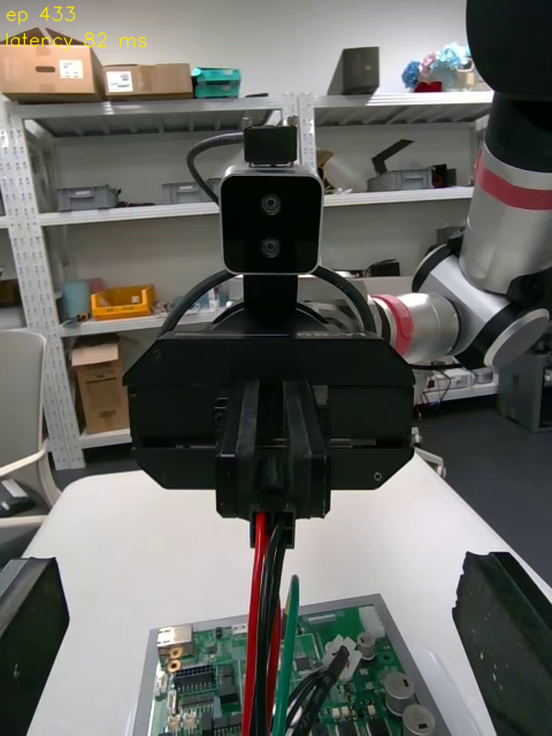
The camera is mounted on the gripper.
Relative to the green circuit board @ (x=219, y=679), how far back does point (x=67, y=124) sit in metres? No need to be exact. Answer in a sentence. The gap is 2.3 m.
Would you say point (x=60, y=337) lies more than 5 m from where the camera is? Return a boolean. false
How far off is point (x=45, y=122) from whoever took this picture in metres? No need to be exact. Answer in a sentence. Point (x=45, y=122) sits about 2.6 m away.
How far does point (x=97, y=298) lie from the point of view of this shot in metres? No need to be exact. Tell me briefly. 2.8 m or so.
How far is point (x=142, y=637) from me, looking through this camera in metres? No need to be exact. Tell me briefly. 0.5 m or so.
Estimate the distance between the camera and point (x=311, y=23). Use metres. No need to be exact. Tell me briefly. Close to 2.9 m.
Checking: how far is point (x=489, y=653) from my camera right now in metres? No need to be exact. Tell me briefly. Maybe 0.1 m.
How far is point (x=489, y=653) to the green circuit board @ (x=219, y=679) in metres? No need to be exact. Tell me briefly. Roughly 0.3 m in a straight line.
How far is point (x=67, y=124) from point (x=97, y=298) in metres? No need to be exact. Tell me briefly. About 1.0 m apart.
